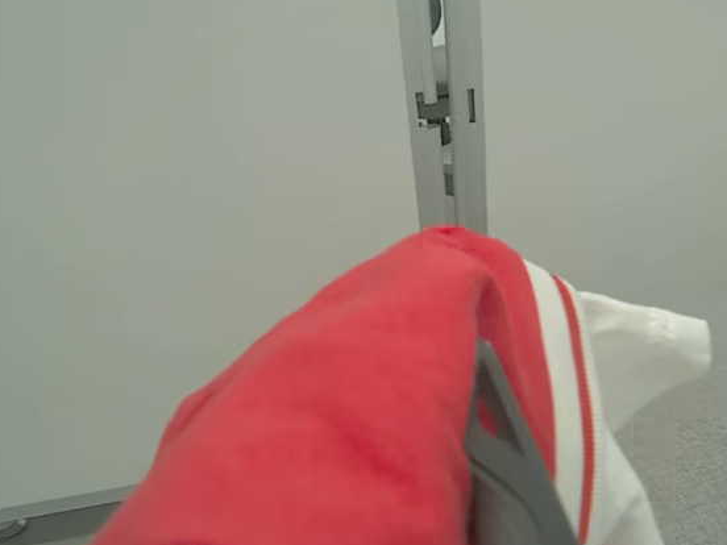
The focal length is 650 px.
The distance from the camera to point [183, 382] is 737 mm.
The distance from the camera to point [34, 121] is 627 mm.
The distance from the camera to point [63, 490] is 776 mm.
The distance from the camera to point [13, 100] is 619 mm.
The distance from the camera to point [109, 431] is 752 mm.
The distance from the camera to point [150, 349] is 721 mm.
